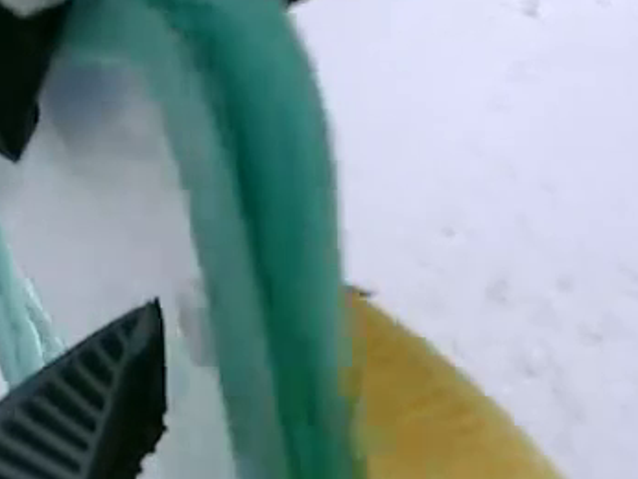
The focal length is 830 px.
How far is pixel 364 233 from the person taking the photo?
1.405 feet

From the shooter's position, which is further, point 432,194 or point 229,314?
point 432,194

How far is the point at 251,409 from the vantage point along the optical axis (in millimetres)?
110

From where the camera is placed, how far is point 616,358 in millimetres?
342

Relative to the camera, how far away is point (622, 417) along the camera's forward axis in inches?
12.65

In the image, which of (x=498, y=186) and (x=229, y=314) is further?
(x=498, y=186)

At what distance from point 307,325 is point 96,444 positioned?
0.03m

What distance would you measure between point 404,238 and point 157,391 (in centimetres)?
30.4

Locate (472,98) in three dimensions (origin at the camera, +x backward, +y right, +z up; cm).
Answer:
(-51.0, 9.2, 8.5)

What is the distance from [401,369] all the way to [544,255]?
0.954 feet

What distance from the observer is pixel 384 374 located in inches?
4.52

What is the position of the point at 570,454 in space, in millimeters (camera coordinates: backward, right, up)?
(-313, 87, -74)

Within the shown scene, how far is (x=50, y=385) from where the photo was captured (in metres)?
0.11

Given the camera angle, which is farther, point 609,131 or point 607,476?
point 609,131

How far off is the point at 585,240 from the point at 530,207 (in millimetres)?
35

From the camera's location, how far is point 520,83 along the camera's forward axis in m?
0.51

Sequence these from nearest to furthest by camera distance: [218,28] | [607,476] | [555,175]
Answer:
[218,28] < [607,476] < [555,175]

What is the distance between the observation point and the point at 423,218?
0.43 meters

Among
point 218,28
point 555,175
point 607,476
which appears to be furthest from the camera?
point 555,175

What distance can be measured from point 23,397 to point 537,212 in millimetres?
344

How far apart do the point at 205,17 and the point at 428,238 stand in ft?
1.08

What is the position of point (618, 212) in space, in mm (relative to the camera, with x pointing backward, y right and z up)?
(-407, 138, 13)

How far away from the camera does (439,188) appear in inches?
17.53
